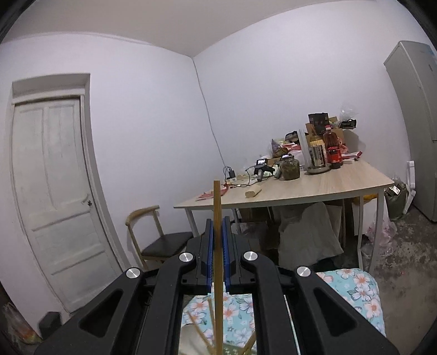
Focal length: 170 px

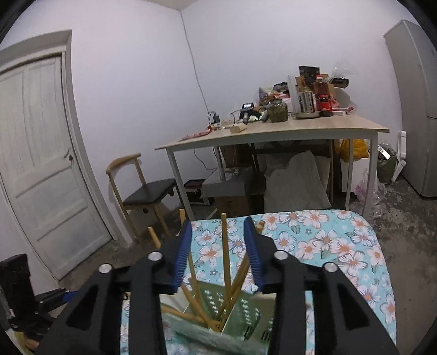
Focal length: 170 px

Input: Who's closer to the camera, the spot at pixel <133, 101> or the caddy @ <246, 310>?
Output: The caddy @ <246, 310>.
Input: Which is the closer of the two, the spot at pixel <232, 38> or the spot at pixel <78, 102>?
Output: The spot at pixel <78, 102>.
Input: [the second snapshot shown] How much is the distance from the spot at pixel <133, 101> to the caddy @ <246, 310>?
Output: About 1.68 meters.
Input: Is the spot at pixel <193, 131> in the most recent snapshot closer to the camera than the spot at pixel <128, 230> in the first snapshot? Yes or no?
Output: No.
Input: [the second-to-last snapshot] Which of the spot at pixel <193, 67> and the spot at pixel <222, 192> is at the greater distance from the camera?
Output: The spot at pixel <193, 67>.
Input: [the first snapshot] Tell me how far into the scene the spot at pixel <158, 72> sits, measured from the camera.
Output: About 1.79 meters.
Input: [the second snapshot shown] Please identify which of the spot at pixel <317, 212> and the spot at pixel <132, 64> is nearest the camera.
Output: The spot at pixel <317, 212>.
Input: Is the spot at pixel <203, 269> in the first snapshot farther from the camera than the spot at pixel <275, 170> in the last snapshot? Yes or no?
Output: No.
